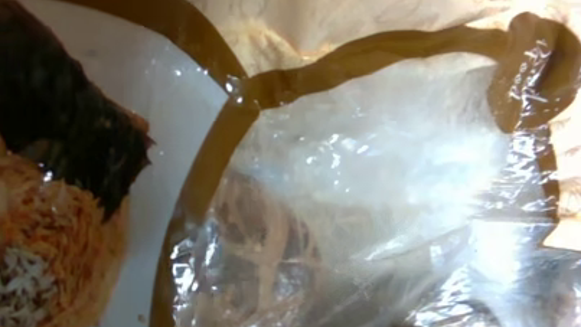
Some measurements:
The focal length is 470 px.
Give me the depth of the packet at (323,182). about 9.0 centimeters
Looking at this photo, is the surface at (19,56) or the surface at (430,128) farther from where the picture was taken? the surface at (430,128)
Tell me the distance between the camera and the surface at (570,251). about 11.5 centimeters
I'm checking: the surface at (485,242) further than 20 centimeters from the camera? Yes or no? no
